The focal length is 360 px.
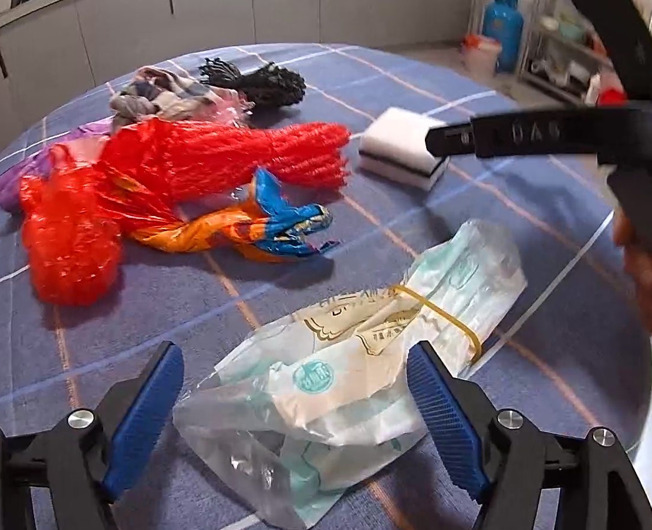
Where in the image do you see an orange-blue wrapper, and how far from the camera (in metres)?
(258, 230), 0.165 metres

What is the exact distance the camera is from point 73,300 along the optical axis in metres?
0.144

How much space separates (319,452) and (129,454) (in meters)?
0.056

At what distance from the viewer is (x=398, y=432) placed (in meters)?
0.100

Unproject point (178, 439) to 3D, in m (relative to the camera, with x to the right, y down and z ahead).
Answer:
(-0.054, 0.066, 0.116)

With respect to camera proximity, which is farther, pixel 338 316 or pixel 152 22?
pixel 152 22

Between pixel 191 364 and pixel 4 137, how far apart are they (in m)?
1.762

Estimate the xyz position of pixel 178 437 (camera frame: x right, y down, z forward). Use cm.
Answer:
(-5.4, 6.5, 11.6)

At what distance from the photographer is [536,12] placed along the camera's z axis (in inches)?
71.04

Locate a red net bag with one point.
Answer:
(199, 161)

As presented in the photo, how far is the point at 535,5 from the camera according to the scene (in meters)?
1.759

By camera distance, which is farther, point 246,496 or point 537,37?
point 537,37

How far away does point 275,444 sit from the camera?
10.1 cm

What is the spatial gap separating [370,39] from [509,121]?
7.872 ft

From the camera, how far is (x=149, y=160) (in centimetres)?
16.9

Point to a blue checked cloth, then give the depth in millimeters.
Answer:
(411, 63), 393 millimeters

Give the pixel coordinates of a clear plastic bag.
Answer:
[352,385]

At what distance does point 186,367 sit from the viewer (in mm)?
143

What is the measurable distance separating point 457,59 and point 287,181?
9.015 feet

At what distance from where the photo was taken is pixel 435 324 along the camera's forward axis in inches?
4.99

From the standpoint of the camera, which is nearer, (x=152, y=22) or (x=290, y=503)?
(x=290, y=503)
